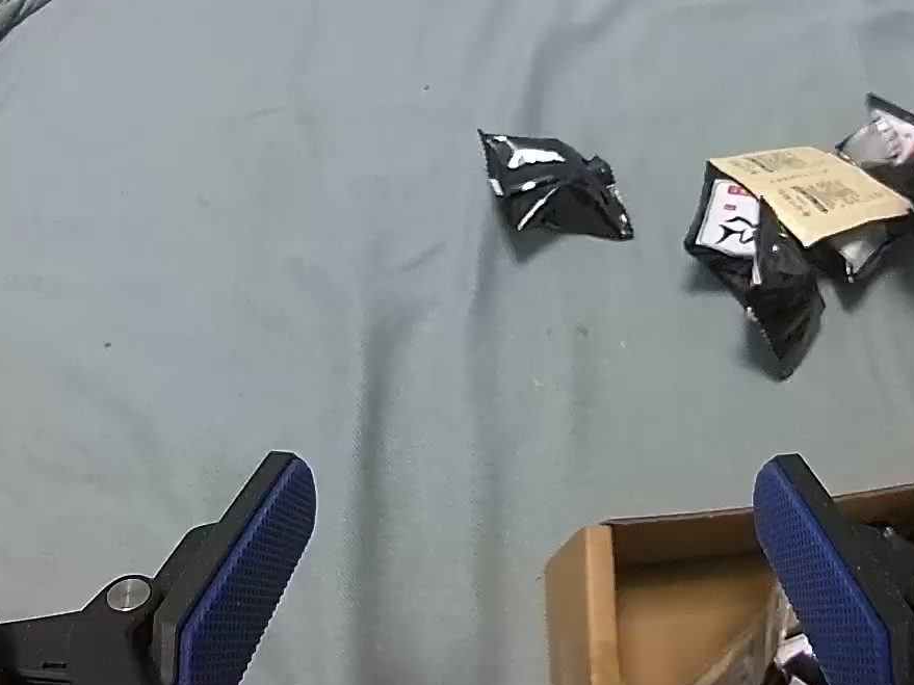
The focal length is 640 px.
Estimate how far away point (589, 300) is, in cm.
28.5
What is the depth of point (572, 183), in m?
0.291
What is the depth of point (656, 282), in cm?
29.3
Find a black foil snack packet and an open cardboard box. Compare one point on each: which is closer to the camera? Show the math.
Black foil snack packet: at (554, 199), depth ≈ 28.9 cm
Open cardboard box: at (591, 626), depth ≈ 14.1 cm
Comparison: 14.1 < 28.9
Closer: open cardboard box
